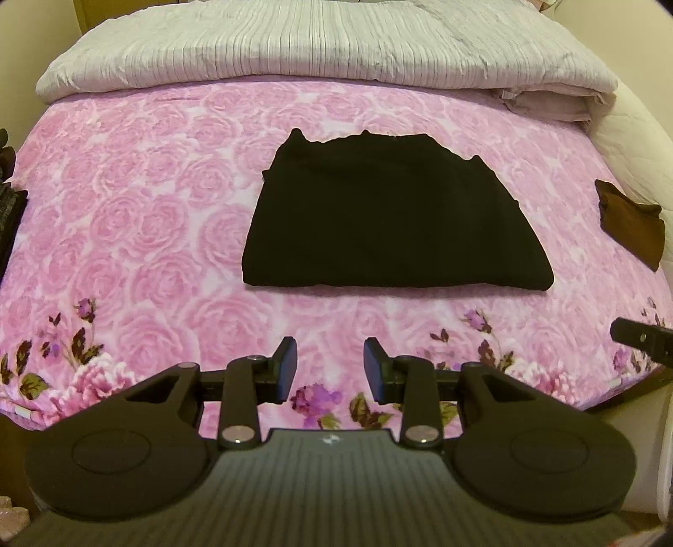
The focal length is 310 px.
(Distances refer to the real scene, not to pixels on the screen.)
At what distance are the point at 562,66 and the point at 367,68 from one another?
0.628 metres

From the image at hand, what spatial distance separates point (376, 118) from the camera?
26.75 inches

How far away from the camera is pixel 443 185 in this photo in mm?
551

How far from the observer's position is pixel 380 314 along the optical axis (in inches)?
17.58

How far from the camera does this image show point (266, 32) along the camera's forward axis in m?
0.673

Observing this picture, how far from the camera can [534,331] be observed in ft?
1.472

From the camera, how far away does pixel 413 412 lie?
69 millimetres

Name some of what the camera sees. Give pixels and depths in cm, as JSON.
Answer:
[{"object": "rolled duvet", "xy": [295, 46], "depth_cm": 65.5}, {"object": "blanket", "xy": [139, 236], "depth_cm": 47.4}]

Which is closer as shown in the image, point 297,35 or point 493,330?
point 493,330

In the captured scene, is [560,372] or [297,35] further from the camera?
[297,35]

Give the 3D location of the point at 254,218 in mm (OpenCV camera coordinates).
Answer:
(-119, -77, 480)

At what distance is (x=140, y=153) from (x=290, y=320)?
1.686 ft

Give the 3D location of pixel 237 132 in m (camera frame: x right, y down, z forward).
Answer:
(-0.202, -0.293, 0.616)

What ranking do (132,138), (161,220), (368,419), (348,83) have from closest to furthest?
(368,419)
(161,220)
(132,138)
(348,83)

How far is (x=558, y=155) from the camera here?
72.1 centimetres

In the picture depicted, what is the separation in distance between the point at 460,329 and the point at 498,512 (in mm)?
446

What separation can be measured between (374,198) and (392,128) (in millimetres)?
249

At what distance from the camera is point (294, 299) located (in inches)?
17.56
